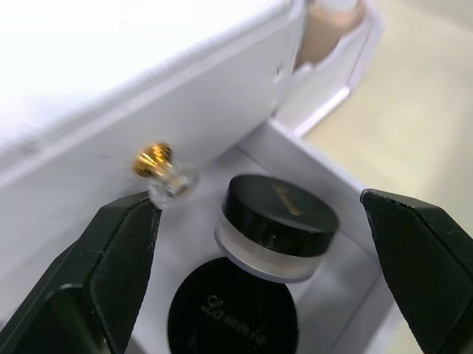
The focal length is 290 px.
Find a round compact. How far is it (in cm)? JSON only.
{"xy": [275, 230], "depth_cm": 10.3}
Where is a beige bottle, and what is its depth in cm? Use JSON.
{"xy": [332, 18], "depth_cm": 18.9}
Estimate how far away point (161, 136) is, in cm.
9.4
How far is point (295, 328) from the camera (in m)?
0.112
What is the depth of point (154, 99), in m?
0.084
